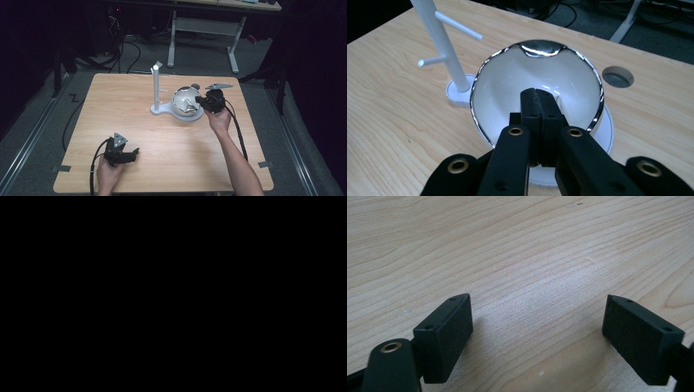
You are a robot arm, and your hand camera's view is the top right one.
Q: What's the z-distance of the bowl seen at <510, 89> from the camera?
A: Maybe 0.230 metres.
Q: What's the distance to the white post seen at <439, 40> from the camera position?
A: Roughly 0.208 metres.
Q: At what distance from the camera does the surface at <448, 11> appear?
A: Looks like 0.465 metres.
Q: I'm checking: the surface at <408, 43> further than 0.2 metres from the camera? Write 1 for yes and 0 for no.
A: 1
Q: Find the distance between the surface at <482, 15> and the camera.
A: I'd estimate 0.438 metres.
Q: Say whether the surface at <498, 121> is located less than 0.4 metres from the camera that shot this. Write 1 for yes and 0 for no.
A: 1
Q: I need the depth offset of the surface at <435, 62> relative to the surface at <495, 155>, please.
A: Roughly 0.144 metres farther from the camera.
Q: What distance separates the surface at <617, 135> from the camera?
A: Approximately 0.235 metres.
